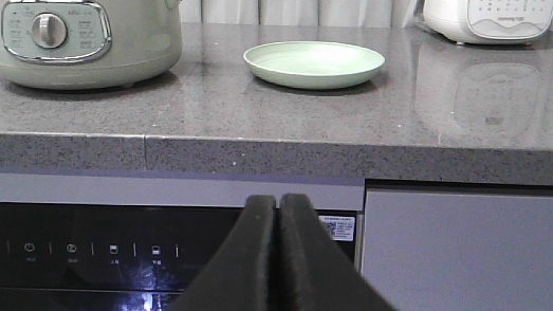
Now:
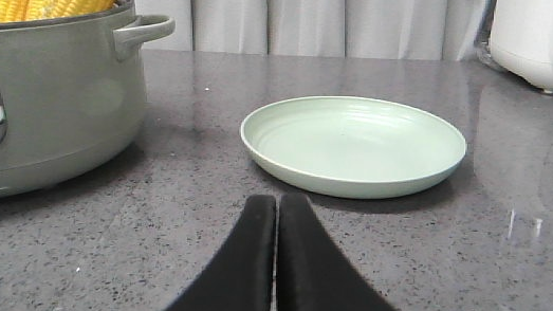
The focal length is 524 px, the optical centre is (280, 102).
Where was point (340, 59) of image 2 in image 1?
[314, 28]
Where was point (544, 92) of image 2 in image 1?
[457, 44]
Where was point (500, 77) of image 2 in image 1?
[431, 37]
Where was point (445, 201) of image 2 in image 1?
[368, 91]
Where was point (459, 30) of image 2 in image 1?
[403, 4]
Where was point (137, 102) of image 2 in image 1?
[179, 37]
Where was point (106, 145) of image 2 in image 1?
[162, 60]
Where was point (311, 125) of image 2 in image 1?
[289, 58]
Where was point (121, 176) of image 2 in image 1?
[170, 82]
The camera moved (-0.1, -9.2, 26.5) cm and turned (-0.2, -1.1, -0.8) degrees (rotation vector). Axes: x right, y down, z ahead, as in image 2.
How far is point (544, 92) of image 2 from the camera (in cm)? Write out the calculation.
Same point in image 1: (457, 44)
Lens distortion: small
With the camera's turn undone = (457, 44) rotated by (0.2, 1.1, 0.8) degrees = (469, 44)
Disparity in x = 469 - 544 = -75 px
Pixels from centre = 469 - 280 = 189 px
Depth = (focal length · move right - pixels from centre · move ahead) / disparity = (524 · (-0.1) - 189 · 26.5) / (-75) = (-52.4 - 5008.5) / (-75) = -5060.9 / (-75) = 67.5 cm
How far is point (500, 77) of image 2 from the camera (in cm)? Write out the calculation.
Same point in image 1: (431, 37)
Lens distortion: small
With the camera's turn undone = (431, 37) rotated by (0.2, 1.1, 0.8) degrees = (443, 37)
Disparity in x = 443 - 500 = -57 px
Pixels from centre = 443 - 280 = 163 px
Depth = (focal length · move right - pixels from centre · move ahead) / disparity = (524 · (-0.1) - 163 · 26.5) / (-57) = (-52.4 - 4319.5) / (-57) = -4371.9 / (-57) = 76.7 cm
